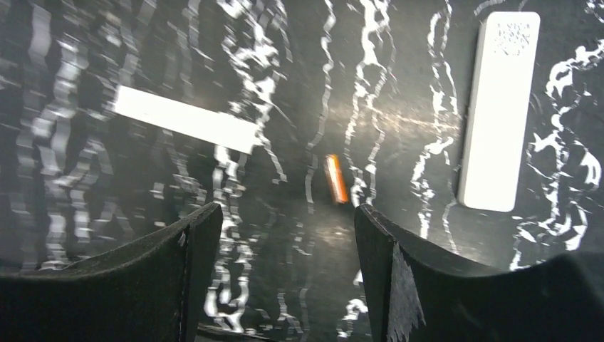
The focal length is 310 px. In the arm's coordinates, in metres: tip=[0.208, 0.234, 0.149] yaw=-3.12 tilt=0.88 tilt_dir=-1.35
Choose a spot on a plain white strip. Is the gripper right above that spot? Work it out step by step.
Plain white strip: pixel (214, 127)
Spot straight below the gripper: (327, 190)
Offset right in the picture ~ -0.109 m
Offset up in the picture ~ 0.061 m
Picture right, in the arm's axes = (cos(yaw), sin(yaw)) = (cos(-3.12), sin(-3.12)) = (-1.000, -0.022)
Picture up, in the arm's axes = (-sin(yaw), cos(yaw)) = (0.022, -1.000)
Move = offset right * picture right + offset up * picture up = -0.109 * (-1.000, -0.022) + 0.061 * (0.022, -1.000) = (0.110, -0.059) m
Goal = tip + move = (0.208, 0.234) + (0.110, -0.059) = (0.318, 0.175) m
Length of the move = sqrt(0.110**2 + (-0.059)**2) = 0.125 m
Lined up (within 0.02 m)? 0.125 >= 0.02, so no
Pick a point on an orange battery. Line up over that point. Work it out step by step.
Orange battery: pixel (332, 163)
Spot straight below the gripper: (327, 190)
Offset right in the picture ~ 0.006 m
Offset up in the picture ~ 0.025 m
Picture right, in the arm's axes = (cos(yaw), sin(yaw)) = (cos(-3.12), sin(-3.12)) = (-1.000, -0.022)
Picture up, in the arm's axes = (-sin(yaw), cos(yaw)) = (0.022, -1.000)
Move = offset right * picture right + offset up * picture up = 0.006 * (-1.000, -0.022) + 0.025 * (0.022, -1.000) = (-0.005, -0.025) m
Goal = tip + move = (0.208, 0.234) + (-0.005, -0.025) = (0.203, 0.209) m
Length of the move = sqrt((-0.005)**2 + (-0.025)**2) = 0.025 m
Lined up to begin with (within 0.02 m)? 0.025 >= 0.02, so no
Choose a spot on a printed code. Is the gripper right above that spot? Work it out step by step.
Printed code: pixel (512, 37)
Spot straight below the gripper: (327, 190)
Offset right in the picture ~ 0.144 m
Offset up in the picture ~ 0.117 m
Picture right, in the arm's axes = (cos(yaw), sin(yaw)) = (cos(-3.12), sin(-3.12)) = (-1.000, -0.022)
Picture up, in the arm's axes = (-sin(yaw), cos(yaw)) = (0.022, -1.000)
Move = offset right * picture right + offset up * picture up = 0.144 * (-1.000, -0.022) + 0.117 * (0.022, -1.000) = (-0.141, -0.120) m
Goal = tip + move = (0.208, 0.234) + (-0.141, -0.120) = (0.067, 0.114) m
Length of the move = sqrt((-0.141)**2 + (-0.120)**2) = 0.185 m
Lined up (within 0.02 m)? 0.185 >= 0.02, so no
